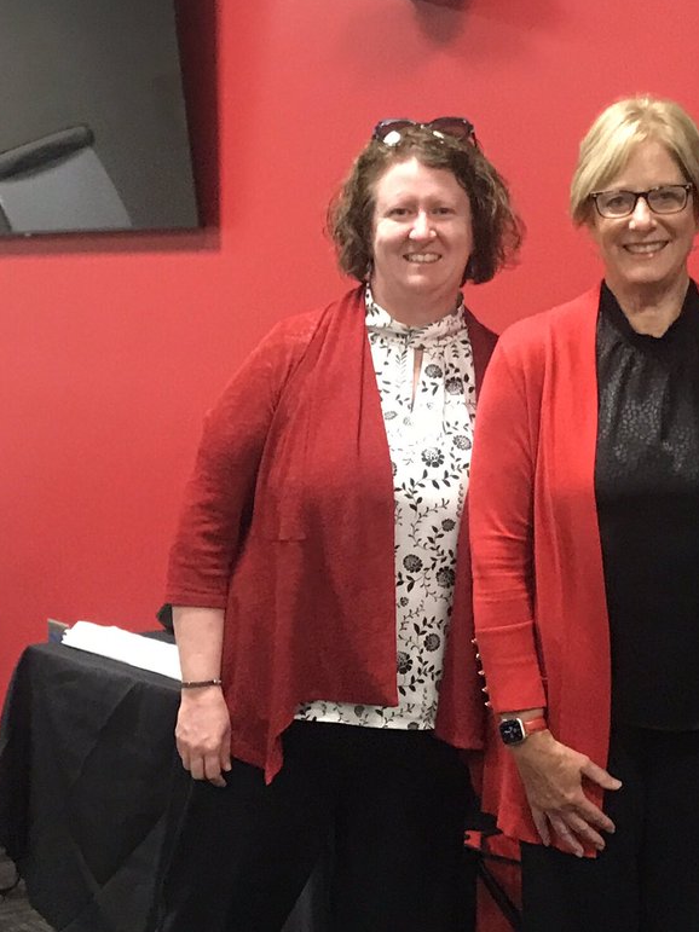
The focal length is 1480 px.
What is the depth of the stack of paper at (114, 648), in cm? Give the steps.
Edge pixels: (66, 629), (180, 665)
Real size ≈ 24.2 cm
Apparent size = √((180 - 66)² + (665 - 629)²) = 120 px
Depth = focal length × real size / apparent size = 1480 × 24.2 / 120 = 298.5 cm
